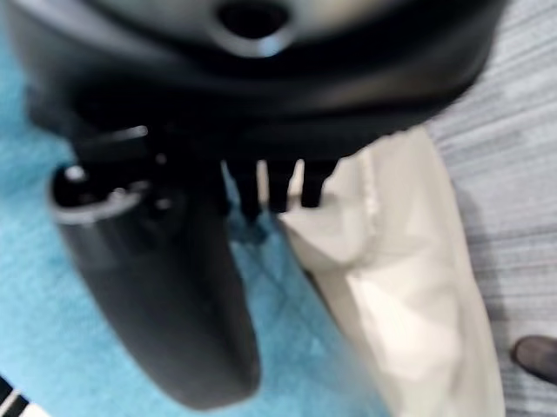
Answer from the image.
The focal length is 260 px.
The vector from the surface at (x=517, y=198) to the surface at (x=365, y=245) has a length of 0.44 metres.
Relative to the camera, the surface at (x=15, y=83) sits at a depth of 0.12 metres.
From the viewpoint of this photo, the surface at (x=517, y=198) is 0.48 metres away.
Straight-line distance, the surface at (x=313, y=363) to the surface at (x=15, y=83): 0.23 metres.
Comparing how far the surface at (x=398, y=367) and the surface at (x=75, y=401) are from the camera, the nearer is the surface at (x=75, y=401).
